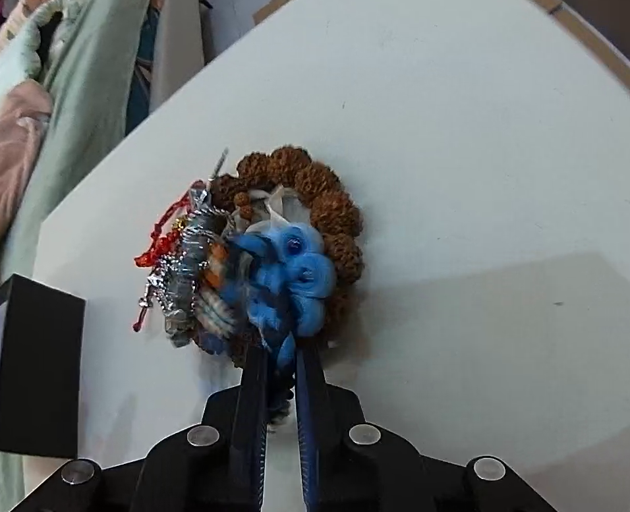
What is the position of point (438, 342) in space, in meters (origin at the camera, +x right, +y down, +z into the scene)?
(0.039, 0.027, 0.122)

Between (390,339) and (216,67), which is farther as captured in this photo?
(216,67)

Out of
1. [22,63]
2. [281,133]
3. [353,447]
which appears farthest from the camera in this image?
[22,63]

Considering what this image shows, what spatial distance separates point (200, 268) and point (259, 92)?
123 mm

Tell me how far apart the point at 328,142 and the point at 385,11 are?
8.4 centimetres

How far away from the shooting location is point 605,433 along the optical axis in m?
0.083

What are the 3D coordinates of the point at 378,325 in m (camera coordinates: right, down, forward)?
(0.022, 0.023, 0.136)

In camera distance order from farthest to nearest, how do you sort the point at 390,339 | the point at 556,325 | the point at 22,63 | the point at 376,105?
the point at 22,63, the point at 376,105, the point at 390,339, the point at 556,325

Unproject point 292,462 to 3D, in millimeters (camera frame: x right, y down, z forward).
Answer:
(-7, 75, 134)

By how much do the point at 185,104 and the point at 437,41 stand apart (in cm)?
18.2

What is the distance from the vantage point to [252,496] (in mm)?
64

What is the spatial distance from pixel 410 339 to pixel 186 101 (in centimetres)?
23.0

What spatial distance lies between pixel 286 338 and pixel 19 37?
1.060m

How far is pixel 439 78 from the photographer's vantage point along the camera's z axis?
0.154 m

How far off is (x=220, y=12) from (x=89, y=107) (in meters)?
1.042

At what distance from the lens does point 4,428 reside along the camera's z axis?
0.550 ft

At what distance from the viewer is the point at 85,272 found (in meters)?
0.267

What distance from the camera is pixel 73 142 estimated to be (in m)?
0.467

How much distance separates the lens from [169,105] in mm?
278

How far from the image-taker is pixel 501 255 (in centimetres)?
12.0

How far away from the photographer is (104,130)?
530mm

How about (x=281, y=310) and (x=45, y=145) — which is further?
(x=45, y=145)

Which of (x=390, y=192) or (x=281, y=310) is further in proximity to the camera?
(x=390, y=192)
